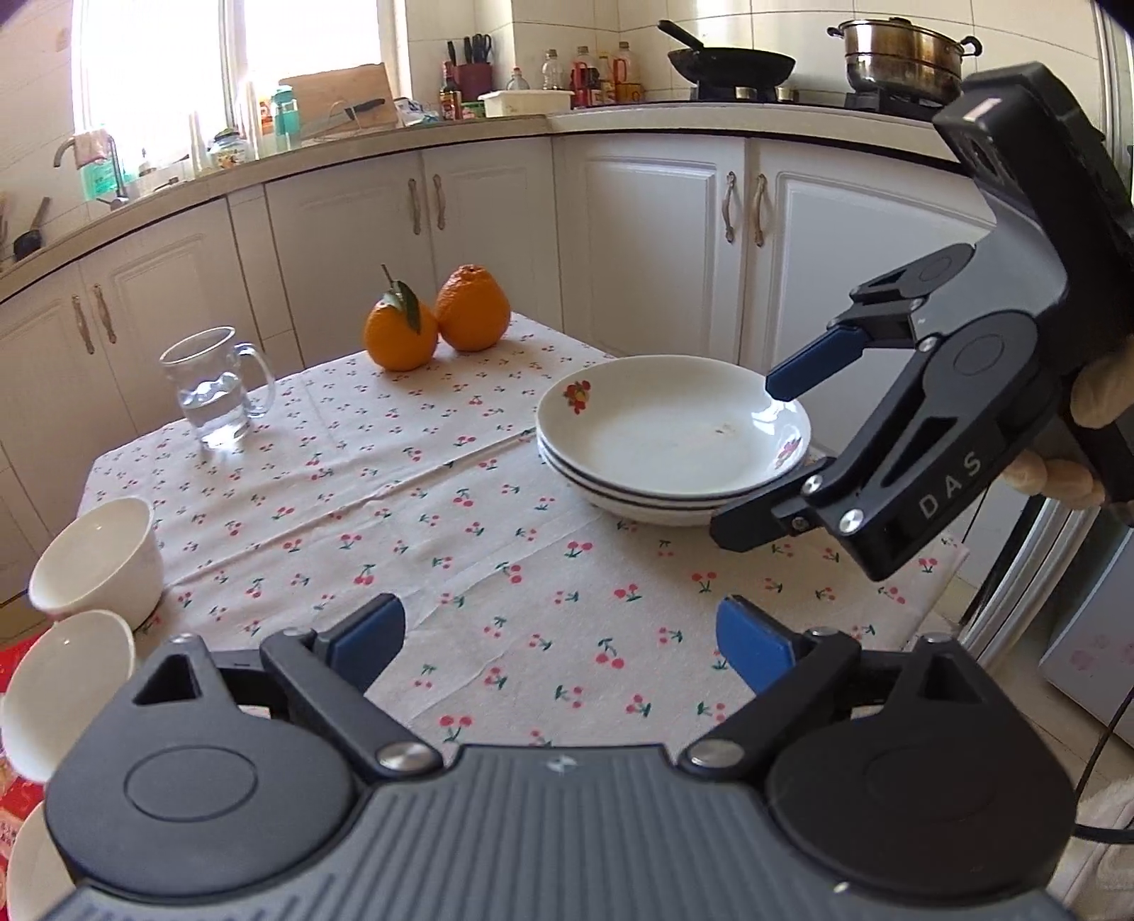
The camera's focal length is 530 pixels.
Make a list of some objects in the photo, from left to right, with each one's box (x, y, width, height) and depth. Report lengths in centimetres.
1. glass mug: [159, 327, 117, 122]; 37.5 cm
2. wooden cutting board: [281, 64, 118, 74]; 113.3 cm
3. orange fruit: [363, 302, 76, 70]; 49.1 cm
4. orange fruit: [435, 265, 76, 87]; 52.1 cm
5. sauce bottle: [439, 61, 23, 60]; 132.2 cm
6. white plastic container: [480, 89, 92, 29]; 111.5 cm
7. white plate: [537, 356, 274, 145]; 39.6 cm
8. white plate: [539, 446, 176, 81]; 28.3 cm
9. sauce bottle: [570, 45, 28, 63]; 127.7 cm
10. sauce bottle: [613, 41, 29, 63]; 137.2 cm
11. black frying pan: [658, 19, 138, 70]; 89.1 cm

